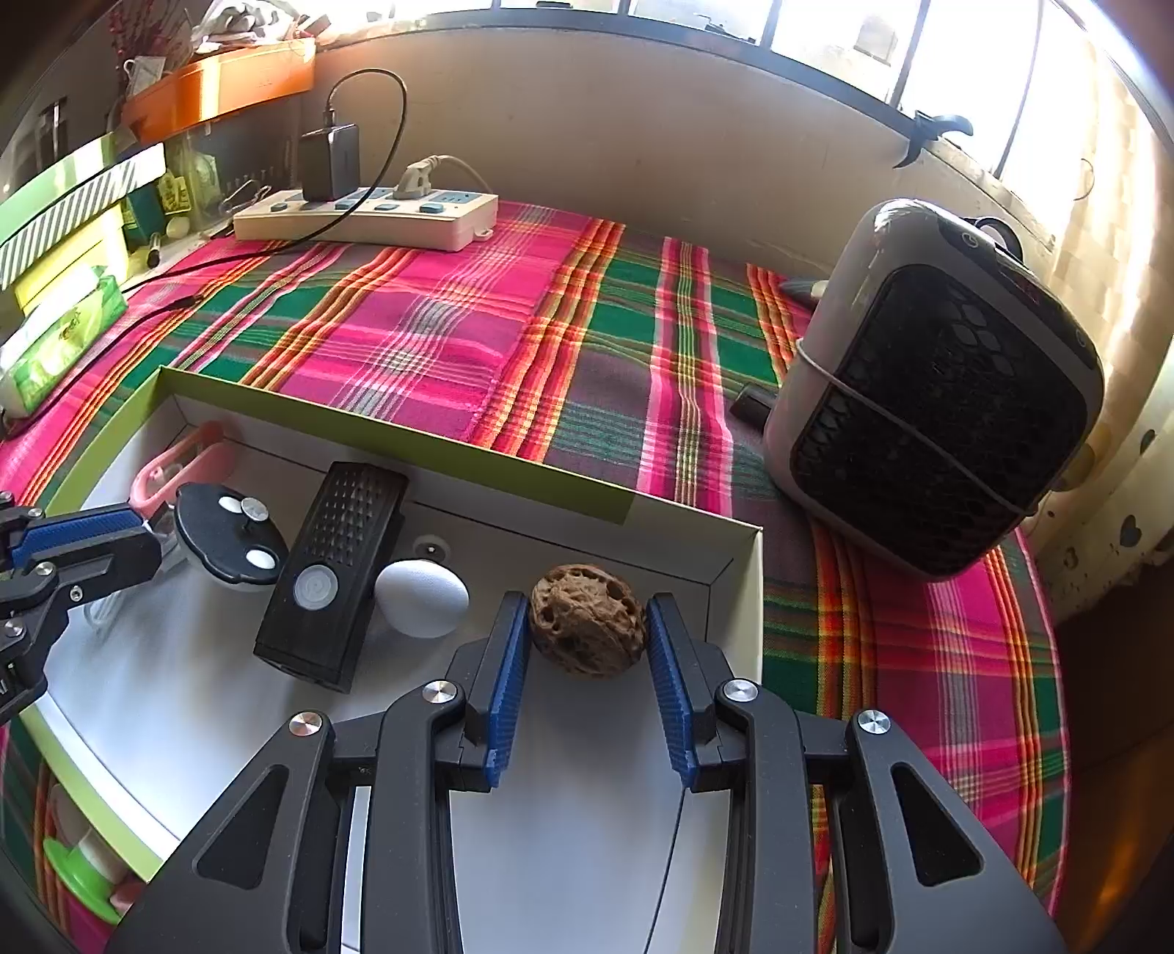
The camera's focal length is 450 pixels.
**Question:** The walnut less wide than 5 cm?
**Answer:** yes

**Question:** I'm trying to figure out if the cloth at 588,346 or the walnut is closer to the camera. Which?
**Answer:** the walnut

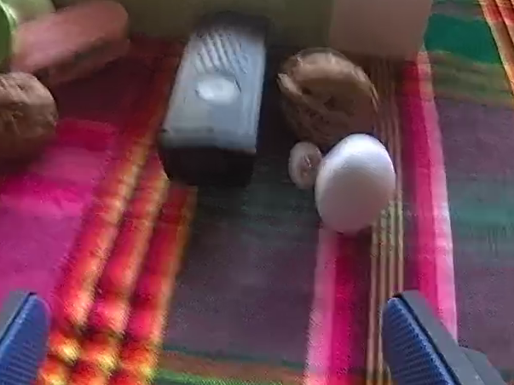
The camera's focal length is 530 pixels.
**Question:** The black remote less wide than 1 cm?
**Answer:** no

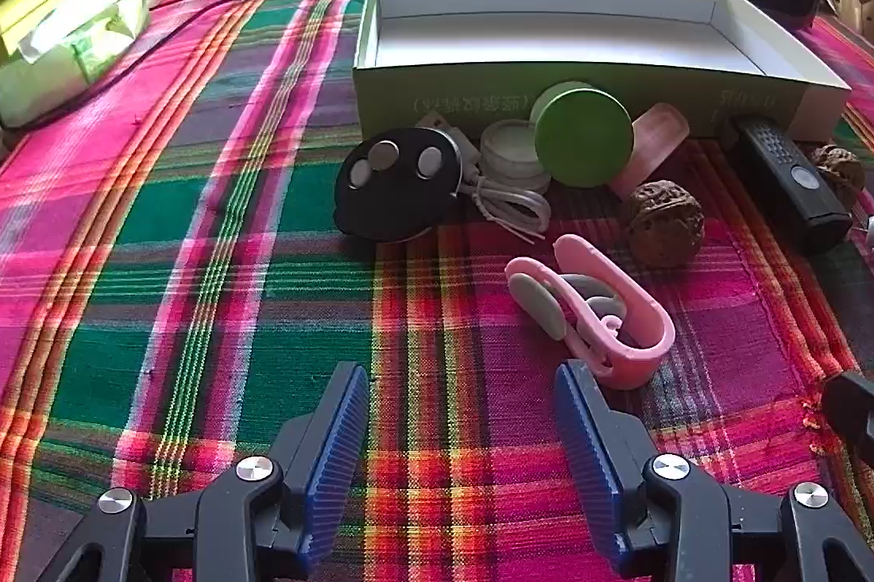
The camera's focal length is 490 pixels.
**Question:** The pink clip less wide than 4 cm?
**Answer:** yes

